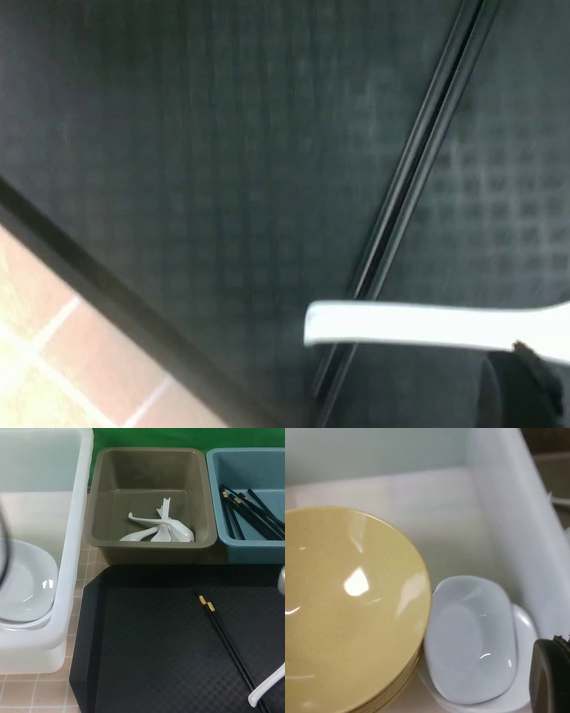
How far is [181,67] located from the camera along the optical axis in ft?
0.846

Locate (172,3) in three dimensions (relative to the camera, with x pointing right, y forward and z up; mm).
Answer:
(-45, 261, 86)

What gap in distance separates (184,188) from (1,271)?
0.261ft

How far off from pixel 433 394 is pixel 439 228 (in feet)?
0.212

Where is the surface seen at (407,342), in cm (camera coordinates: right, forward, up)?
(4.7, 23.6, -5.0)

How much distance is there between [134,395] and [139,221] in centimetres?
6.8

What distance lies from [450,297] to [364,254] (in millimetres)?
38

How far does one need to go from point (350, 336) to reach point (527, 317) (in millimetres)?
69

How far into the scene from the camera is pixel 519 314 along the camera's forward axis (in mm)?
230

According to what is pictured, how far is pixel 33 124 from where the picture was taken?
0.261 metres

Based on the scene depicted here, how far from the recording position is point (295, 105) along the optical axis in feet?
0.825

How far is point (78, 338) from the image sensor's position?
251 mm

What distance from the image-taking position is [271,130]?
0.251 m

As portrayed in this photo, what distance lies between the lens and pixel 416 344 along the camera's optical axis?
9.29 inches

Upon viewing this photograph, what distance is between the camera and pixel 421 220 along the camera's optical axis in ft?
0.789

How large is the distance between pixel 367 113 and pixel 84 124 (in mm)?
114

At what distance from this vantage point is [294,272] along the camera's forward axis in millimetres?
244

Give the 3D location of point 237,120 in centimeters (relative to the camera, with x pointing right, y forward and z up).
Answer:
(-1.9, 25.3, 3.8)
